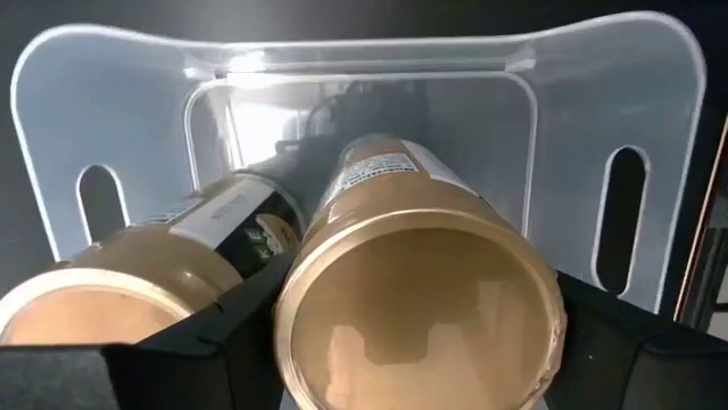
Query: distance camera the tan-lidded spice jar at column 420, row 298
(Unit: inches)
Result: 3.0 inches
Query: Does the camera see point column 2, row 280 from a shorter distance than point column 563, row 324? (Y/N)
Result: N
Query: Is point column 52, row 48 located more distant from the camera compared to the tan lid at column 304, row 341? (Y/N)
Result: Y
Query: Report the depth value at point column 305, row 308. (Unit: inches)
Result: 2.9 inches
Query: Tell me if point column 507, row 65 is nearer to the camera than 14 inches. (Y/N)
Result: Y
Query: Distance of point column 654, row 167 from the lens, in inches?
Result: 7.7 inches
Query: What's the range from the camera to point column 490, row 220, in inches?
Result: 2.7 inches
